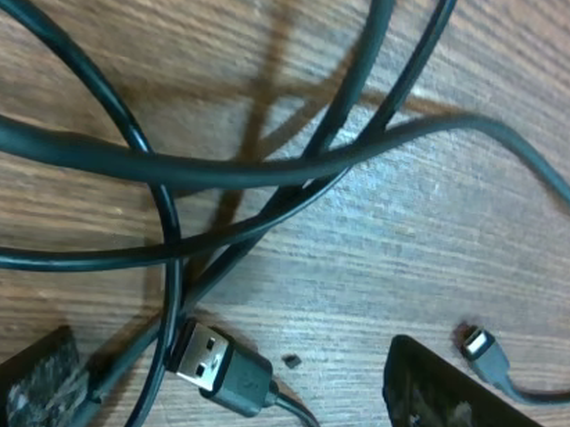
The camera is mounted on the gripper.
How wide should I open the fingers to get around the small USB plug at <218, 363>? Give it in inches. Just the number.
Answer:
0.6
Estimate the camera's range to the small USB plug at <218, 363>. Give it in inches. Just the number.
Answer:
4.3
